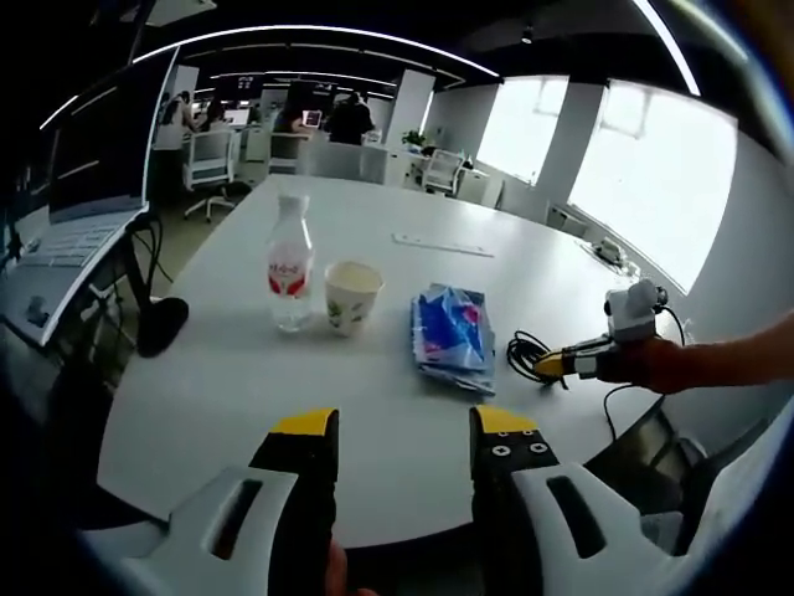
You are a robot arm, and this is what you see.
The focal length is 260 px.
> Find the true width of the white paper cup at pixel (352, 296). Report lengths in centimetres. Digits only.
5.8
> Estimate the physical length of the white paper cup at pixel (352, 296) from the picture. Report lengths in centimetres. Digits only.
9.3
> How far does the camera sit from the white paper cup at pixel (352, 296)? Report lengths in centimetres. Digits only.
29.3
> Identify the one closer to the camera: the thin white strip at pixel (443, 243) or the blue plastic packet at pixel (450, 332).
blue plastic packet
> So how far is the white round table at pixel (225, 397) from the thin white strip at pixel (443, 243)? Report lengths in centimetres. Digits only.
60.2
